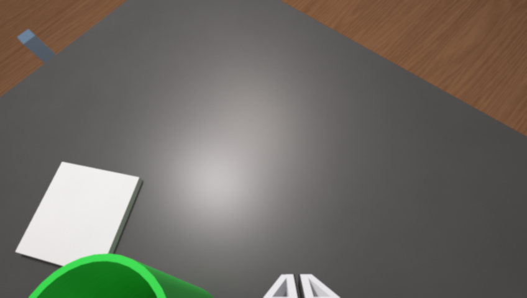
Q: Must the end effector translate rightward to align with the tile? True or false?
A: false
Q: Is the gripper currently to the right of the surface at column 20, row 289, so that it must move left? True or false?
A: true
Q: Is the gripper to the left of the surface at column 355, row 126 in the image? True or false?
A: true
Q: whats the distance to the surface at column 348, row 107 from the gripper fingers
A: 194 mm
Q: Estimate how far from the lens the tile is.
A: 255 mm
